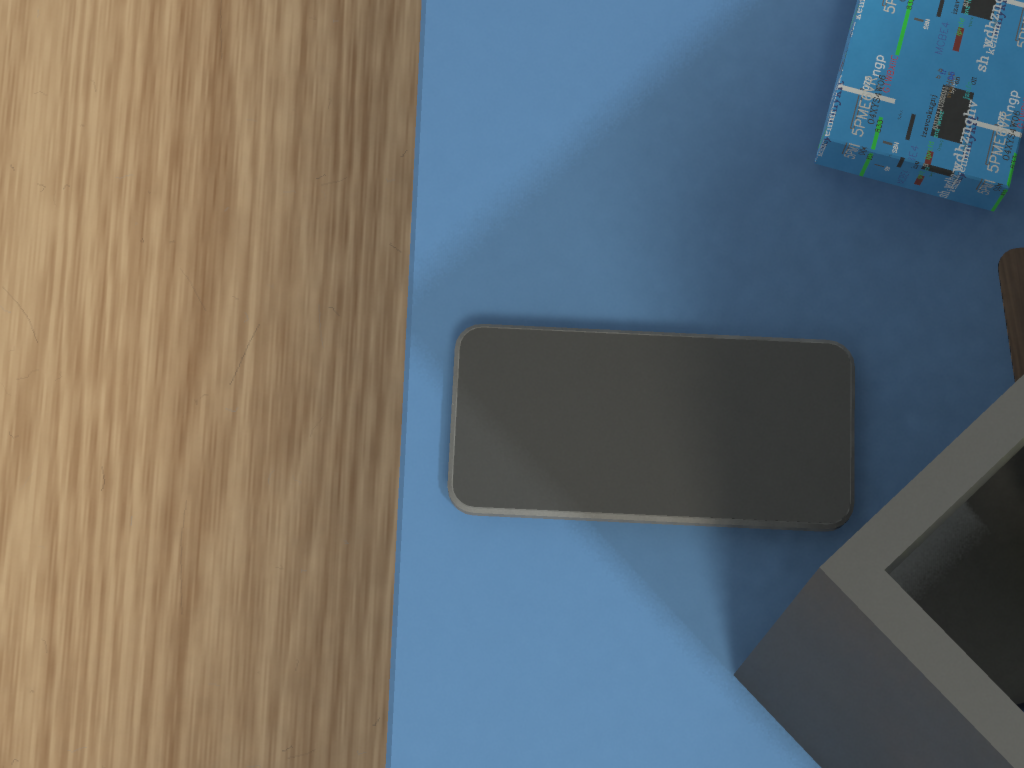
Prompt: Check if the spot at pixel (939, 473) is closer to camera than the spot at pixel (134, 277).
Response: yes

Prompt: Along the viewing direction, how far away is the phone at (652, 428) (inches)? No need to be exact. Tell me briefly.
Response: Somewhere near 34 in.

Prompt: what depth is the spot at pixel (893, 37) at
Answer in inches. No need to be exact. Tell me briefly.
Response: Somewhere near 35 in.

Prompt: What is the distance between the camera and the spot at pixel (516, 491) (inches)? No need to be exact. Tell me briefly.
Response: 34 in or so.

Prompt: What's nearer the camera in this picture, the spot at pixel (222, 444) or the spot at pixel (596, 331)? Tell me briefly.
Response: That would be the spot at pixel (596, 331).

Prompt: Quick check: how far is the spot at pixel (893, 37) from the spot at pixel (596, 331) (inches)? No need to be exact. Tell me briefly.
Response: Roughly 6 in in a straight line.

